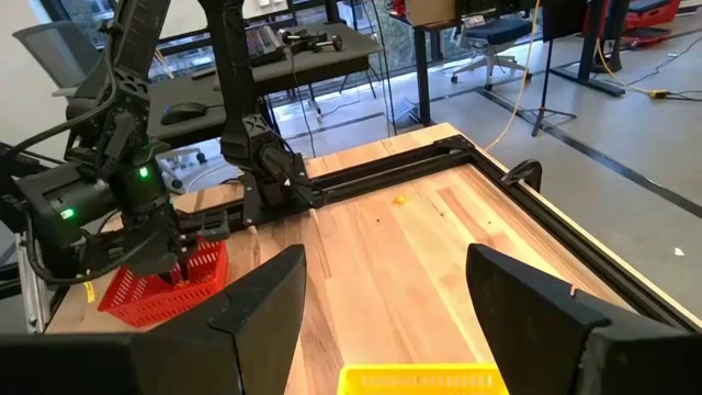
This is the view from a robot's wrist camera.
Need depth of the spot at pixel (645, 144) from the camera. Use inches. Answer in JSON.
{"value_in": 82.7}
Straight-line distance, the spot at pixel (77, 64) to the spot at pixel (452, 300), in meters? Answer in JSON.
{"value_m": 2.863}
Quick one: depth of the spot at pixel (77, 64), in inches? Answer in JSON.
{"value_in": 90.0}
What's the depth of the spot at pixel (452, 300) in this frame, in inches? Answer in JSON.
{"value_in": 17.2}
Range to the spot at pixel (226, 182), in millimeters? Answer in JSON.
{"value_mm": 778}
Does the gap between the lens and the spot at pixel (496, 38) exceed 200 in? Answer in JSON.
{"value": false}
